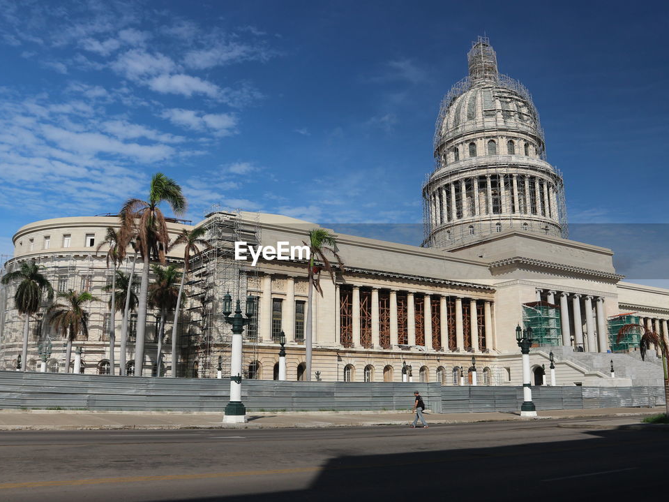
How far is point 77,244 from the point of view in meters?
66.3

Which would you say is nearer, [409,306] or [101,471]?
[101,471]

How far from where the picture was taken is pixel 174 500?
8.82 meters

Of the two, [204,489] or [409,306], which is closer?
[204,489]

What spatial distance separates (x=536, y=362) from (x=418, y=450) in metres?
56.0

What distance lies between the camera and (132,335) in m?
64.1

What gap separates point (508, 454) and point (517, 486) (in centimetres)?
491

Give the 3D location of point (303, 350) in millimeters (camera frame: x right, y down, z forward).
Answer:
(-2969, 9426, 61376)

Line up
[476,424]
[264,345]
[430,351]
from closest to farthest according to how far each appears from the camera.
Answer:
[476,424] < [264,345] < [430,351]

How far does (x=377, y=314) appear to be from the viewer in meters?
68.2

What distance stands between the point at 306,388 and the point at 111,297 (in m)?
34.7

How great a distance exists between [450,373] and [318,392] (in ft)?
129

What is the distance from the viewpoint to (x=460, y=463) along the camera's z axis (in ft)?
43.9

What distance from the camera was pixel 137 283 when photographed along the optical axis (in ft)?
203

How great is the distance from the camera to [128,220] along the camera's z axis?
42.7m

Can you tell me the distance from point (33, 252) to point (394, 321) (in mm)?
38132

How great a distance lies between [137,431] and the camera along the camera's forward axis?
73.3ft

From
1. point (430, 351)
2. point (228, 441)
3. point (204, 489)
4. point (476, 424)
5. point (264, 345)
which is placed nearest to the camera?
point (204, 489)

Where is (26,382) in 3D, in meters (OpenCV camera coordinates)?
(-13.83, 5.92, 29.30)

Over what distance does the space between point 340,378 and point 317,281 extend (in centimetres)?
1000

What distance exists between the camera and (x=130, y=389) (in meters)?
31.0

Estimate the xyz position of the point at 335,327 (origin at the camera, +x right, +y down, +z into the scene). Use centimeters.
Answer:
(8, 767, 6439)

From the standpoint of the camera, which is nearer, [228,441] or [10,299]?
[228,441]
